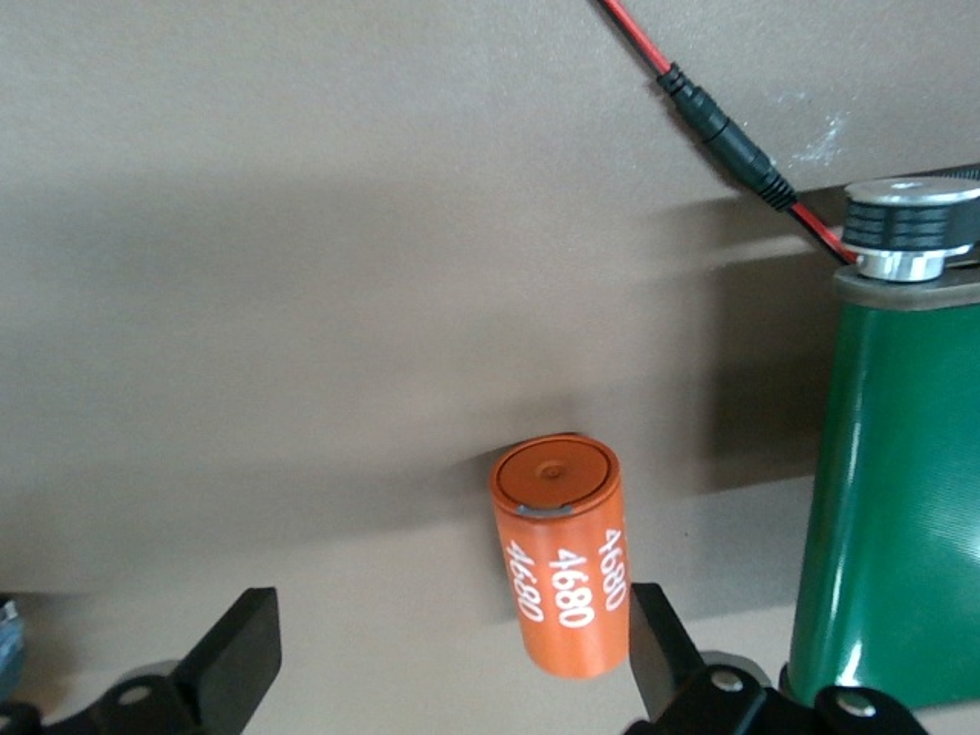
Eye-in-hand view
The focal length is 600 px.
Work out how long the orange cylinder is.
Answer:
90 millimetres
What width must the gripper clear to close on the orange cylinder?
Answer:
42 millimetres
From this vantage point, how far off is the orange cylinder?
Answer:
193 millimetres
